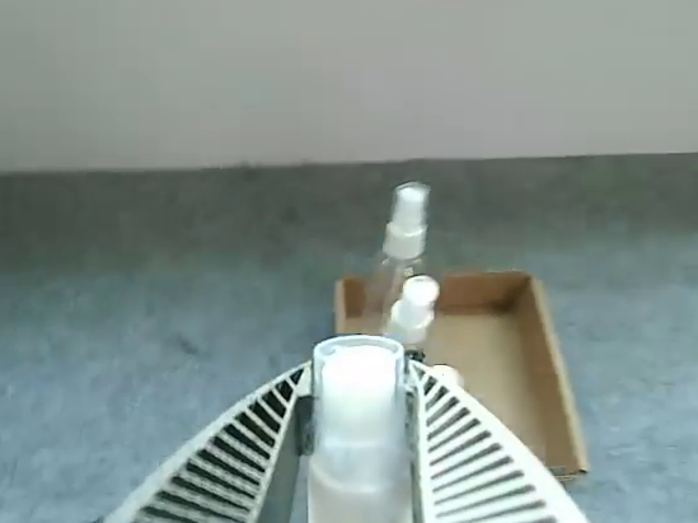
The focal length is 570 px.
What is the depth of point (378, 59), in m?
0.461
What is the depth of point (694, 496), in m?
0.390
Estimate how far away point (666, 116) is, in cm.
53.4
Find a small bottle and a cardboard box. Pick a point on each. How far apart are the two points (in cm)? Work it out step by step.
Small bottle: at (411, 312), depth ≈ 30.8 cm
Cardboard box: at (492, 331), depth ≈ 45.4 cm
Offset across the image ≈ 8.4 cm
Depth offset = 45.4 − 30.8 = 14.6 cm
Distance = √(offset across the image² + depth offset²) = √(8.4² + 14.6²) = 16.8 cm
